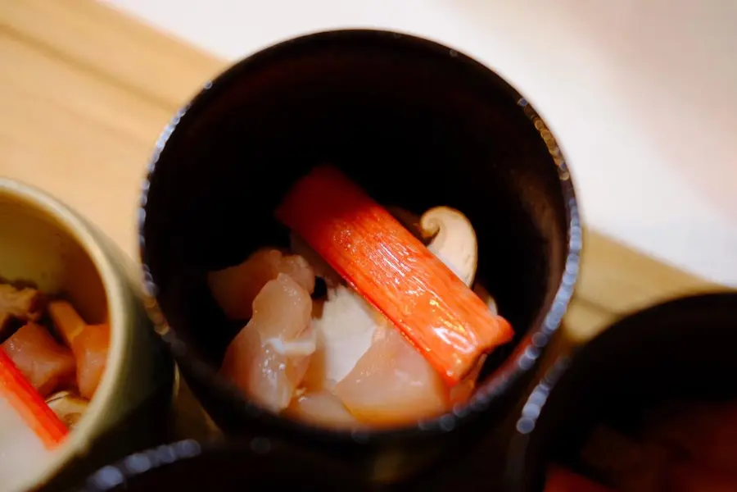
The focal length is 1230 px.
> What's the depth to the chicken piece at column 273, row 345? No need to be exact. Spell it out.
twenty-three centimetres
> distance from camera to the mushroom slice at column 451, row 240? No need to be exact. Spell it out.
twenty-five centimetres
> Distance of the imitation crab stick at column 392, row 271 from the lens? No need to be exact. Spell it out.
twenty-four centimetres
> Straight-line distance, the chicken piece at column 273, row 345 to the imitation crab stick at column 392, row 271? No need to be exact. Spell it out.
three centimetres
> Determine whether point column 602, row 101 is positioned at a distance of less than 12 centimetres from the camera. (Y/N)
N
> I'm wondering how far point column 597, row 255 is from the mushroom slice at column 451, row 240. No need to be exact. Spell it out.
four centimetres
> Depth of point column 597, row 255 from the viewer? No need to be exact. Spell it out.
twenty-seven centimetres
